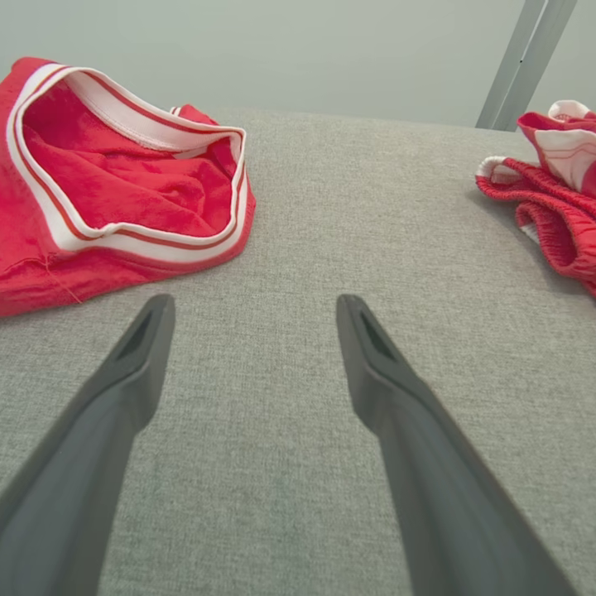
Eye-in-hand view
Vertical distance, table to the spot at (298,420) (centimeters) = 0
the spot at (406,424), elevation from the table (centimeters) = 10
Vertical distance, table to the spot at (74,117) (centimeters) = 5
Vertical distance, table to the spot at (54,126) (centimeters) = 5
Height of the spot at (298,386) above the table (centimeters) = 0
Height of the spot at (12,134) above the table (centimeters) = 6
